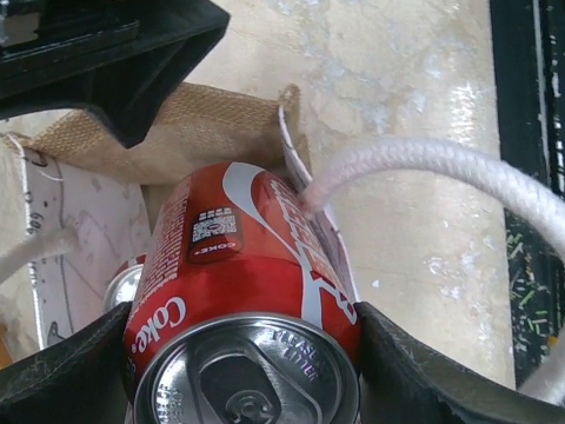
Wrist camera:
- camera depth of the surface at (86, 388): 9.3 cm.
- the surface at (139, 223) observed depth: 32.3 cm.
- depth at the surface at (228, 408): 10.4 cm.
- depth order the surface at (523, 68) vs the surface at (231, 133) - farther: The surface at (523, 68).
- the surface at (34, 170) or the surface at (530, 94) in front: The surface at (34, 170).
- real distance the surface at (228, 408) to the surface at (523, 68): 33.7 cm.
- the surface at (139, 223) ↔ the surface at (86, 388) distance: 24.0 cm.
